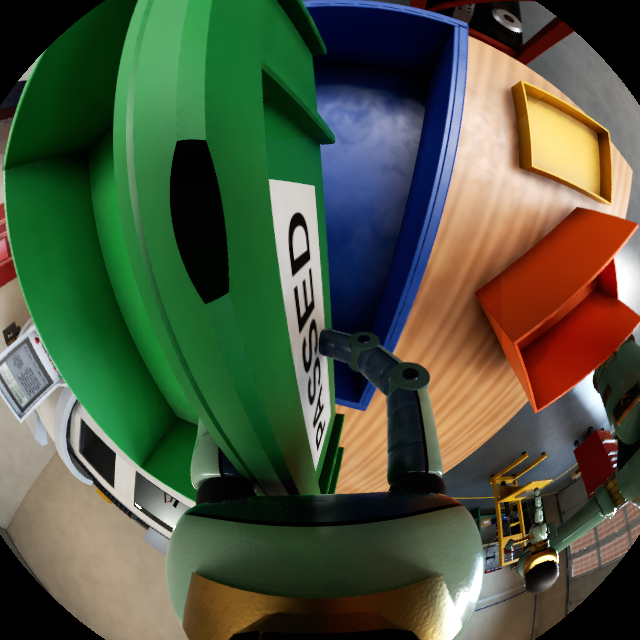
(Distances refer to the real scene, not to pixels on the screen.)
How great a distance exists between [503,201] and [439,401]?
0.343 m

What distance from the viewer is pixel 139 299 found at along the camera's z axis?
0.132 meters

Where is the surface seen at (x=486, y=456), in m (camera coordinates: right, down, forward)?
(1.875, 1.537, 1.820)

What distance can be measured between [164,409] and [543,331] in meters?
0.533

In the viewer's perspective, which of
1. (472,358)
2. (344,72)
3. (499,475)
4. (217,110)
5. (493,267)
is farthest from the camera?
(499,475)

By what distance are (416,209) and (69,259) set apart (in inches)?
11.05

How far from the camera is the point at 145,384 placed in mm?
173

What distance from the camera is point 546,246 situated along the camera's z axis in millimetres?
183

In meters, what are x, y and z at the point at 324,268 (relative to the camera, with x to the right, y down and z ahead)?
(0.002, -0.020, 0.089)

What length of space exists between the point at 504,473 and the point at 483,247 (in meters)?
3.667

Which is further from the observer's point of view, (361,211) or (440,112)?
(361,211)

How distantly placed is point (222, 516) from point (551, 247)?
35.8 cm

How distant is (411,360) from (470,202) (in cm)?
24.4

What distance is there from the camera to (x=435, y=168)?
0.401ft

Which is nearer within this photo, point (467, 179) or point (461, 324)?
point (467, 179)

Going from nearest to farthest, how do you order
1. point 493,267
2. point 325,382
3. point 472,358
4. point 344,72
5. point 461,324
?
point 325,382 → point 344,72 → point 493,267 → point 461,324 → point 472,358

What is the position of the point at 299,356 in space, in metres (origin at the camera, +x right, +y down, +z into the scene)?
(-0.006, 0.010, 0.063)

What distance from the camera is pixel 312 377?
78mm

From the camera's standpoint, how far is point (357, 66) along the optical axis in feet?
0.499

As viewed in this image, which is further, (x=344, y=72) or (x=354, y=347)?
(x=344, y=72)

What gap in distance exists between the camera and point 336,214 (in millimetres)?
259

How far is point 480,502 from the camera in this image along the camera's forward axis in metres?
2.593

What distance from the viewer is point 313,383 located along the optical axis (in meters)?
0.079
